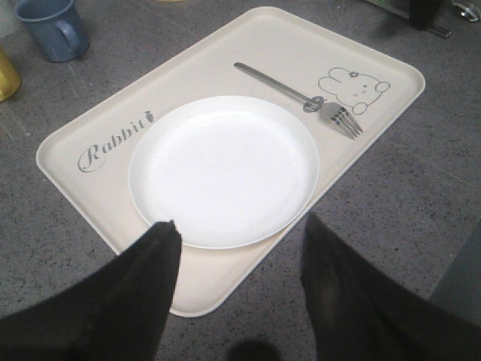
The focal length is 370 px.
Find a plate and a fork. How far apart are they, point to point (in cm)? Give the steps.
Plate: at (226, 167), depth ≈ 37.4 cm
Fork: at (331, 109), depth ≈ 40.8 cm
Difference across the image ≈ 13.1 cm
Depth difference = 40.8 − 37.4 = 3.4 cm
Total distance = √(difference across the image² + depth difference²) = √(13.1² + 3.4²) = 13.5 cm
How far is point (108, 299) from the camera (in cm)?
7.3
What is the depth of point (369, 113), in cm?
41.2
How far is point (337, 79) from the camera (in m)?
0.449
